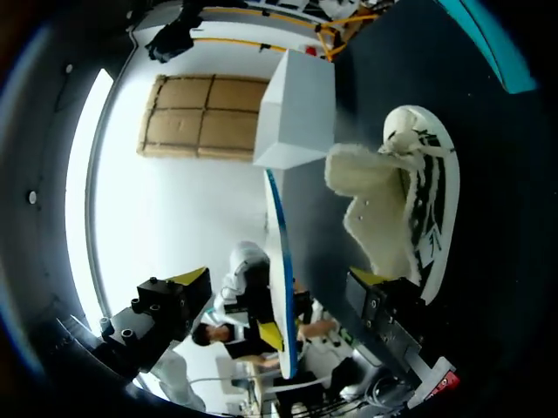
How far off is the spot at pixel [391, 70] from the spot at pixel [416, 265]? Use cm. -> It's about 31.4 cm.
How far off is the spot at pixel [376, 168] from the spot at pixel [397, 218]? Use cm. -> It's about 6.8 cm.
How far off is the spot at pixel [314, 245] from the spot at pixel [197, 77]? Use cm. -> It's about 173.3 cm.
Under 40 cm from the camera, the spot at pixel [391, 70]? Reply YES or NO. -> YES
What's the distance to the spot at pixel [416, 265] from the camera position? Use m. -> Around 0.125 m.
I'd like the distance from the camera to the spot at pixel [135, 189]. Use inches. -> It's about 51.5 in away.
